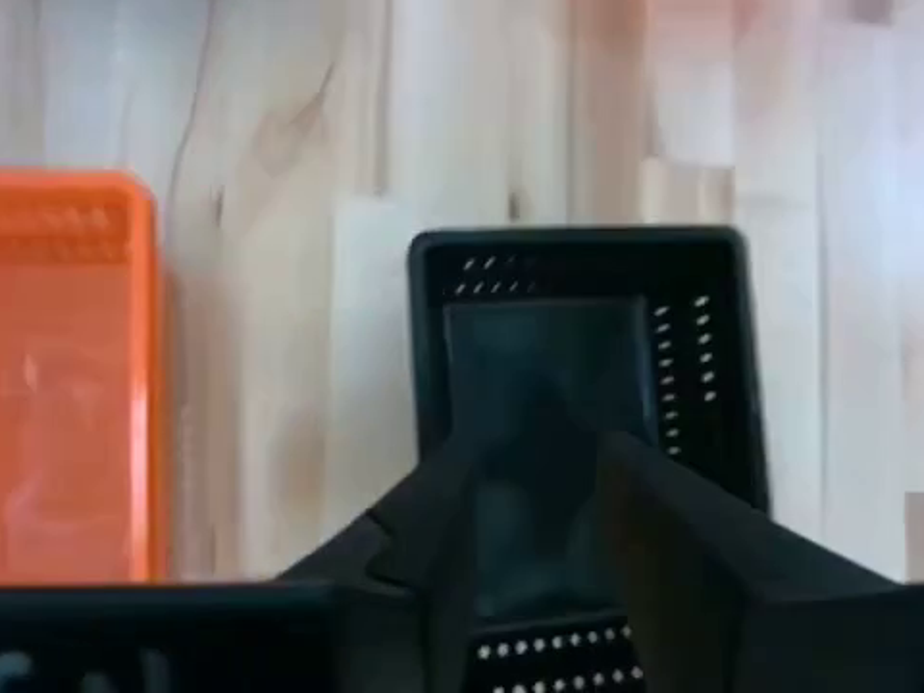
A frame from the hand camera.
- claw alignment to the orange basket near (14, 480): 17 cm left and 6 cm down
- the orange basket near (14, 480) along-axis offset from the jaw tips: 9 cm
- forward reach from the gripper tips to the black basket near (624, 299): 15 cm
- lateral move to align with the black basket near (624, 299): 5 cm right
